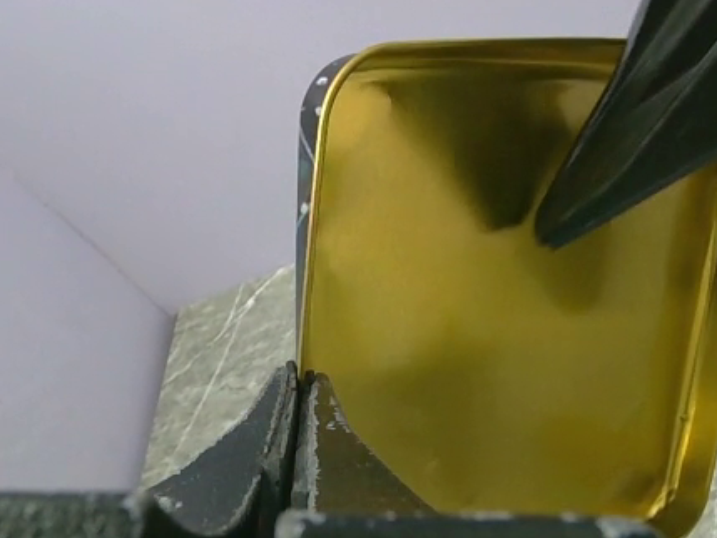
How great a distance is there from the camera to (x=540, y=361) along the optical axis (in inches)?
7.73

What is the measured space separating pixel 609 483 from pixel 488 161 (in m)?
0.131

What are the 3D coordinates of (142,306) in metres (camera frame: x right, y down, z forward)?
(-0.311, 0.054, 0.928)

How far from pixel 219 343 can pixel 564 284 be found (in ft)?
2.356

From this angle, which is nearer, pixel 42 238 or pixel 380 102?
pixel 380 102

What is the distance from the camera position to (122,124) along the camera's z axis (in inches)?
29.05

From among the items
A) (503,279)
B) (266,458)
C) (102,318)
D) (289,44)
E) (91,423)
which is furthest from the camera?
(102,318)

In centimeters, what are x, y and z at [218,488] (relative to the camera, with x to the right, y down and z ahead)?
(-1.7, 2.7, 7.9)

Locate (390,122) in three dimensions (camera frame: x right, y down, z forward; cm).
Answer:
(0.7, -3.2, 14.7)

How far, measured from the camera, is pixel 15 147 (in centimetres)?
75.9

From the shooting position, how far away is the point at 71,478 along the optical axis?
0.705m

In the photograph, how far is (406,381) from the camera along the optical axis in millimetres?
171

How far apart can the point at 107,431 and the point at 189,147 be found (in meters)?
0.360

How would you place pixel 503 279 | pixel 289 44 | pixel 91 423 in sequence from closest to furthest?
1. pixel 503 279
2. pixel 289 44
3. pixel 91 423

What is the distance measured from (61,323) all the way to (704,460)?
73.0 cm

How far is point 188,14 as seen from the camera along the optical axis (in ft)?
2.123

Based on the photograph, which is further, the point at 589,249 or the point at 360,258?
the point at 589,249

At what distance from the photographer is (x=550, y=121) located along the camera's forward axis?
0.171 m

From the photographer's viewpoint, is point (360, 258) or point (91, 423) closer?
point (360, 258)

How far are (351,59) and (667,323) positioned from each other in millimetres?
147

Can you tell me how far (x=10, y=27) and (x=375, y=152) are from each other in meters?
0.656

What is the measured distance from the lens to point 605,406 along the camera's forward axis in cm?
21.6

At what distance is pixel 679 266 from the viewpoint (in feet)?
0.698
